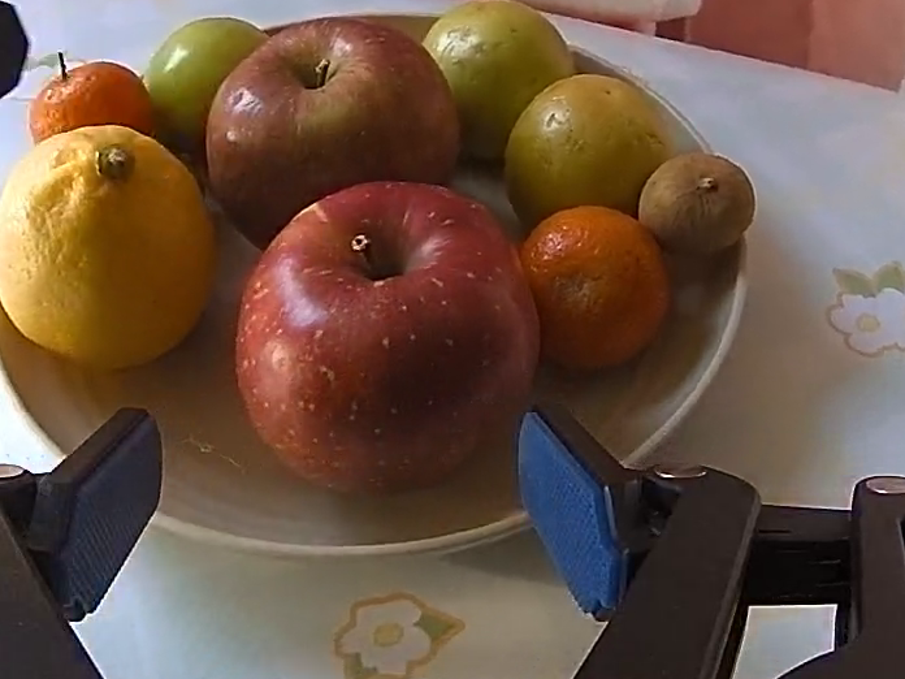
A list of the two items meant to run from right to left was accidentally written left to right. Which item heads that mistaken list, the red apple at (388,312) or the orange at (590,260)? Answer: the red apple
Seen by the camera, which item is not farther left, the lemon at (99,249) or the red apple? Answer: the red apple
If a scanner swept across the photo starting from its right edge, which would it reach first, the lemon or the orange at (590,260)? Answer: the orange
